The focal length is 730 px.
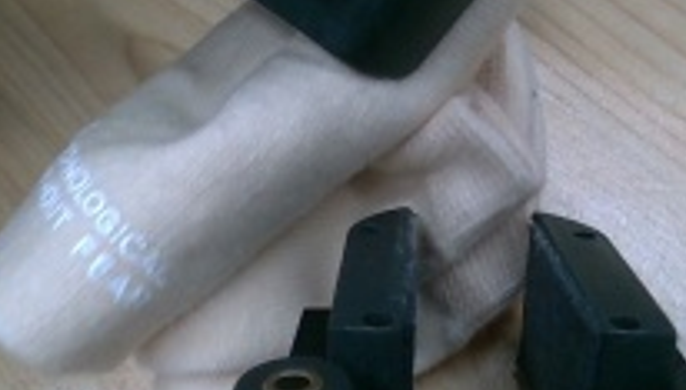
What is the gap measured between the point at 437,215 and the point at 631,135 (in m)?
0.048

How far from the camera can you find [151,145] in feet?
0.311

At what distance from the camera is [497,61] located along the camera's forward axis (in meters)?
0.098

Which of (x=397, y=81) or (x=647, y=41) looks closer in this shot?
(x=397, y=81)

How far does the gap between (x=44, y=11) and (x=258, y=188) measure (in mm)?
96

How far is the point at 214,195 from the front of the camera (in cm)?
9.3

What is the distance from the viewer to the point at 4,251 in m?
0.097

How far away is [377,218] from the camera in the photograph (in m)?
0.093

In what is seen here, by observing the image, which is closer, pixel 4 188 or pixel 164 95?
pixel 164 95

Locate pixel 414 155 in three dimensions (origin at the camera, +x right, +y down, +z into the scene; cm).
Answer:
(0.9, -0.5, 9.0)

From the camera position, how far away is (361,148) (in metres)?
0.095

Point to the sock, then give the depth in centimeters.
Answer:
(208, 201), 9.3 centimeters

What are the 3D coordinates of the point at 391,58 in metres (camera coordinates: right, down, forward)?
(0.006, -0.016, 0.089)

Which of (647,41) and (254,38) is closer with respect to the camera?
(254,38)

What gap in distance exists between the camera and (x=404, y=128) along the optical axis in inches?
3.78

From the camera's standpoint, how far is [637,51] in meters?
0.129

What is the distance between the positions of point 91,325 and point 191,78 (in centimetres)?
3.4

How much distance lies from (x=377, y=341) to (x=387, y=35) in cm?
3.8
